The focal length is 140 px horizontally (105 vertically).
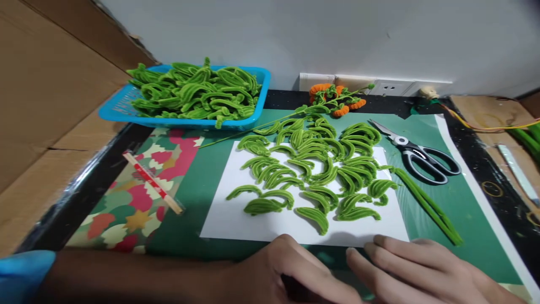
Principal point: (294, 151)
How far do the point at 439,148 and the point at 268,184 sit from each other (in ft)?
1.155

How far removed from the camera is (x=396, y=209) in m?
0.214

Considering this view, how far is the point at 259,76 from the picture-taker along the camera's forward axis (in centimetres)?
30.3

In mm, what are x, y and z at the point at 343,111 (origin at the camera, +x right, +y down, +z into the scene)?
(104, -113, 288)

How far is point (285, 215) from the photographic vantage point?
0.206 meters

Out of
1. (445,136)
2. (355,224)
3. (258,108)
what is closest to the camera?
(355,224)

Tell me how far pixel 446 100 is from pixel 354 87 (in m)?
0.238

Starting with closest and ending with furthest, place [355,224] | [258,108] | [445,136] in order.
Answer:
[355,224] → [258,108] → [445,136]

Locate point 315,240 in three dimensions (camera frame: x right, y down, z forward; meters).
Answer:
(0.029, 0.165, 0.187)

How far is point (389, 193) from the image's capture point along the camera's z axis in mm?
227

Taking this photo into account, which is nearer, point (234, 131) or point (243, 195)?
point (243, 195)

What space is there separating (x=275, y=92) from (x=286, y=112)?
0.092 metres

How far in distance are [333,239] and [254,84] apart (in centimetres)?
38.3

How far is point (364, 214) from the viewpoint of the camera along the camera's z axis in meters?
0.193

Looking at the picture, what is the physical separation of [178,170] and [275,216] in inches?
7.99

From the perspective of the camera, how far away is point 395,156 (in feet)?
0.859

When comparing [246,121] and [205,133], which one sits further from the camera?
[205,133]

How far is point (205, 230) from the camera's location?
19.4 cm

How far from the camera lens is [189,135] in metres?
0.283

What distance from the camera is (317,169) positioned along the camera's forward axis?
0.245 m

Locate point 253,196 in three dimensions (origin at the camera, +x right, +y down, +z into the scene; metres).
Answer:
(-0.068, 0.098, 0.221)

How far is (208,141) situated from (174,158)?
72 millimetres
